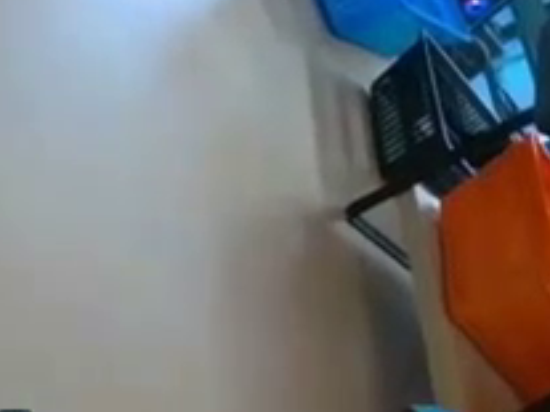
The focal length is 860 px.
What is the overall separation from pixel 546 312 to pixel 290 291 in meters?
0.130

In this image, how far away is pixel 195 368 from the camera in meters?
0.350

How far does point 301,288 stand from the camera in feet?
1.499

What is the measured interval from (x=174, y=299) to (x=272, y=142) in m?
0.166

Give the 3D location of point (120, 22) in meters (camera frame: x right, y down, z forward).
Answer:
(-0.074, -0.086, 0.419)

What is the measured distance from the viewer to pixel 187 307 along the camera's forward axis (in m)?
0.364

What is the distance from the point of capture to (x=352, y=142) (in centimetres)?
60.5

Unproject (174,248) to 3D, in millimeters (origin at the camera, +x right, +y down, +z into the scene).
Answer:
(-44, 19, 374)

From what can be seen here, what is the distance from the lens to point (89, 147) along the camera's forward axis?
0.355 metres

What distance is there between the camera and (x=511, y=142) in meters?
0.542

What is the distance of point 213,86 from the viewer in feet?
1.544

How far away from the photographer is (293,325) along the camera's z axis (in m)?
0.432

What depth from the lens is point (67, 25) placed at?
1.251 feet

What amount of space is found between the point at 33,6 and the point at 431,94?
0.317 meters

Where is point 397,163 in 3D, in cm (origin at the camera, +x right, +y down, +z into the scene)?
(7.9, -2.7, 60.1)
